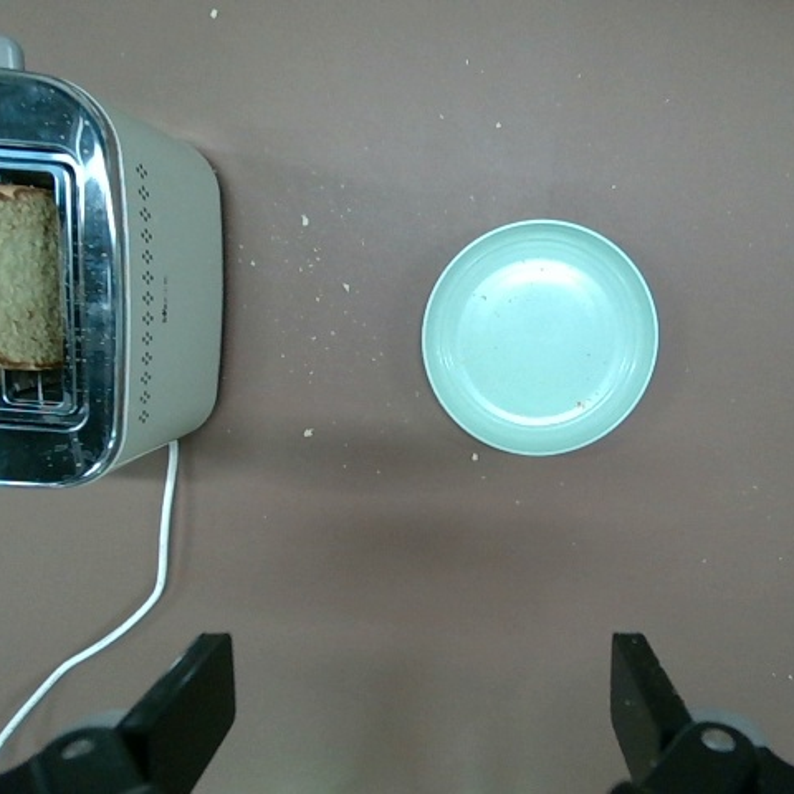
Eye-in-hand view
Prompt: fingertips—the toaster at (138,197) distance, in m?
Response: 0.359 m

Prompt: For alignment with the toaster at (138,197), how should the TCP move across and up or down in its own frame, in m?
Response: 0.195 m left, 0.170 m up

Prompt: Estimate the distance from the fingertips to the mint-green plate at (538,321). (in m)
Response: 0.422 m

